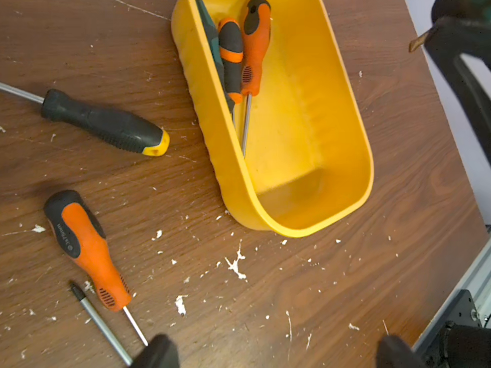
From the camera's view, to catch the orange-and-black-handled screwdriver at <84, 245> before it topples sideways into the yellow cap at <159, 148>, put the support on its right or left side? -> Right
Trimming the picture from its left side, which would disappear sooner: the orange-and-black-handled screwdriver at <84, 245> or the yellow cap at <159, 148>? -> The orange-and-black-handled screwdriver
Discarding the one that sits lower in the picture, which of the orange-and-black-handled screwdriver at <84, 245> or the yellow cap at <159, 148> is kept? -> The yellow cap
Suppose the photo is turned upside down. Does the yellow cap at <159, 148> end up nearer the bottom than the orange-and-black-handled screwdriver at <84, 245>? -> Yes
